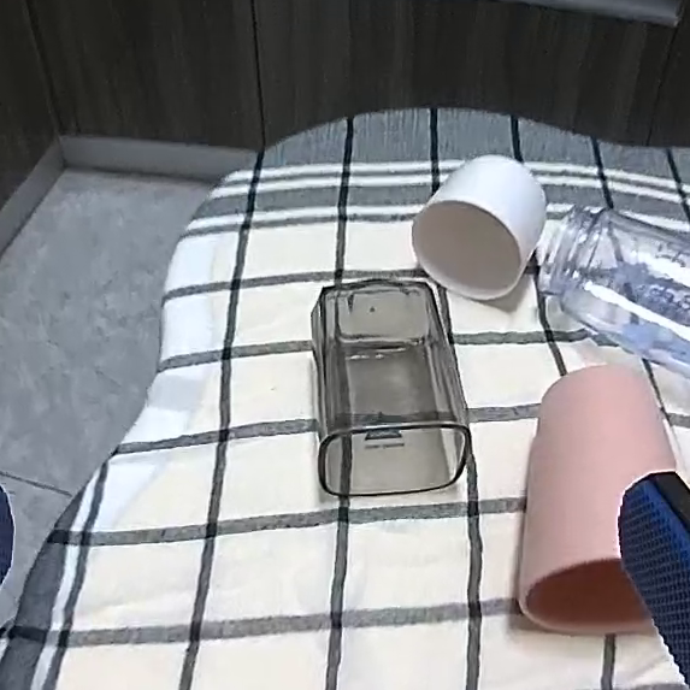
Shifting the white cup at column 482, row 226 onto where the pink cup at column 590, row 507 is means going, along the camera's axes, 16 mm right, 115 mm down and 134 mm back.
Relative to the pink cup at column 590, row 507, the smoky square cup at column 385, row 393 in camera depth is farther.
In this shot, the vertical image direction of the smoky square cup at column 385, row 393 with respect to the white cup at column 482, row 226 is down.
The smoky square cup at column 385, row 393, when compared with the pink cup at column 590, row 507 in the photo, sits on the left.
